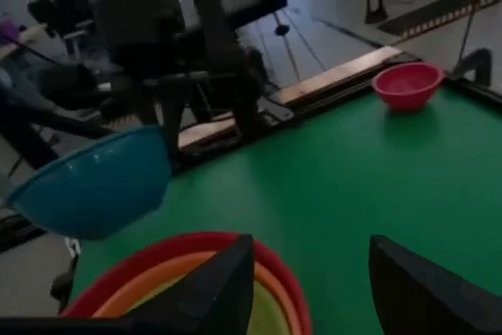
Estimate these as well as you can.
how far to the blue bowl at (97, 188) from the fingertips
A) 9.1 in
B) 4.1 in
-> A
